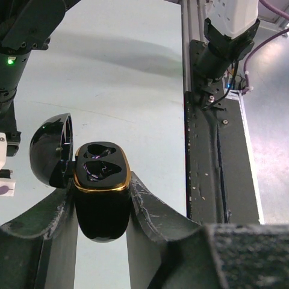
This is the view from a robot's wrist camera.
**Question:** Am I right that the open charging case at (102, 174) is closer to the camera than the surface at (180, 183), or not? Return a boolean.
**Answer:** true

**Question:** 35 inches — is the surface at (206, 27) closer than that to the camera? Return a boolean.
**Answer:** true

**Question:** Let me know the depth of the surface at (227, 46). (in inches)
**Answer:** about 19.1 inches

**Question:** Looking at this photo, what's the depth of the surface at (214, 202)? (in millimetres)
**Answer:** about 437 millimetres

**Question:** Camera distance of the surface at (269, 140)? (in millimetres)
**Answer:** about 550 millimetres

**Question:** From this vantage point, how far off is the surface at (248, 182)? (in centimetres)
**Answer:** about 47.9 centimetres

